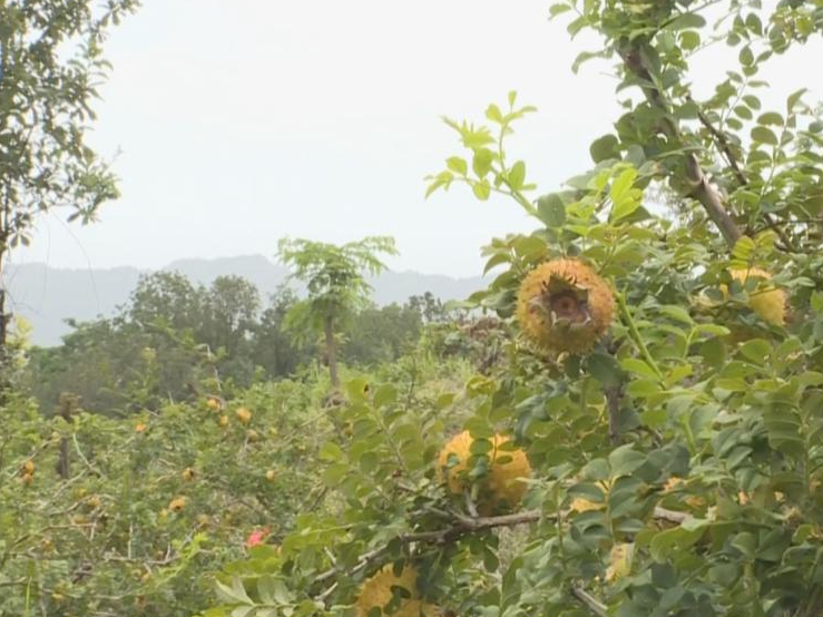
Operator: Estimate the camera's range to the twig at <687, 155>. Measure in millimeters.
Robot: 701mm.
